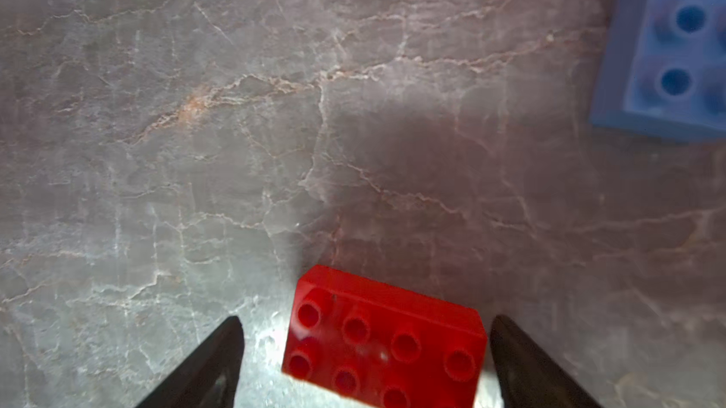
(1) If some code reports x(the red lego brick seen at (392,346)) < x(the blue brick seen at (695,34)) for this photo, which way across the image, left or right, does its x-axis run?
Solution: Right
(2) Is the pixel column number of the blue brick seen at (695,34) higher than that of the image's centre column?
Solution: Yes
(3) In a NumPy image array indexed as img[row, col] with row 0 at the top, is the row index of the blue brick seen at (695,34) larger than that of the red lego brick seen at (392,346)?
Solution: No
